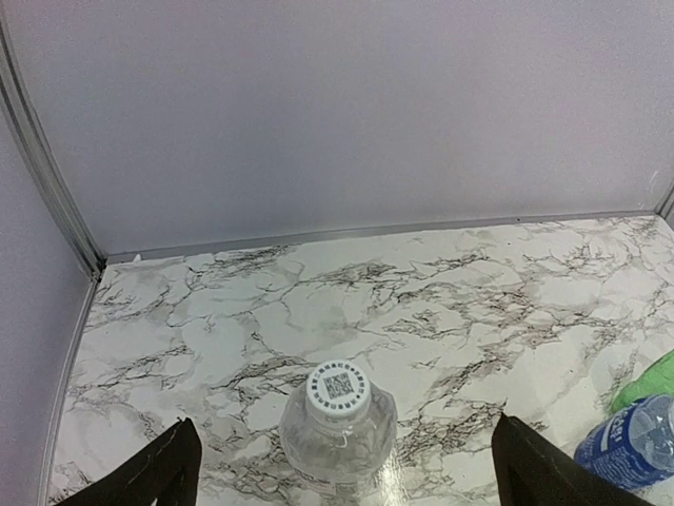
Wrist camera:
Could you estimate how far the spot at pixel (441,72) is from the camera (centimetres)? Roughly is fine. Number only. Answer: 38
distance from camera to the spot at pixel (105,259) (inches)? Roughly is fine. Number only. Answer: 20
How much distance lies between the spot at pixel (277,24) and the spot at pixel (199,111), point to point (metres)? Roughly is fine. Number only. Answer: 0.14
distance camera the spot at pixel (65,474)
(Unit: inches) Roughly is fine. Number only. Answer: 10
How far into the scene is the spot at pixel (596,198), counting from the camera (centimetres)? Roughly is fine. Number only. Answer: 56
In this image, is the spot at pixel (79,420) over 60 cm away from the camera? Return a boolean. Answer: False
